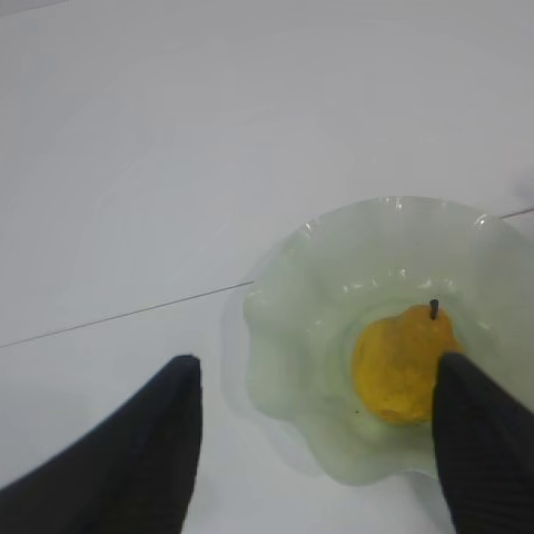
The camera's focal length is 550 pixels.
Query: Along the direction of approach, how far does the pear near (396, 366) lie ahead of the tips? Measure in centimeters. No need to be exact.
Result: ~18 cm.
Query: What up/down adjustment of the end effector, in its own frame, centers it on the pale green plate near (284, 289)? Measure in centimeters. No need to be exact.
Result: 10 cm down.
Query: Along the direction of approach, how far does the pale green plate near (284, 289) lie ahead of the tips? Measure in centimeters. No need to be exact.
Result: ~27 cm.
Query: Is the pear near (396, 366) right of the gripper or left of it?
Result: Right.
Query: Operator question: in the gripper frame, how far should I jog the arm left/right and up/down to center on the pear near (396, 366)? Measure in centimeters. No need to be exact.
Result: 5 cm right; 11 cm down.
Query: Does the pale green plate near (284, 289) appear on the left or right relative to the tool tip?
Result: Left.
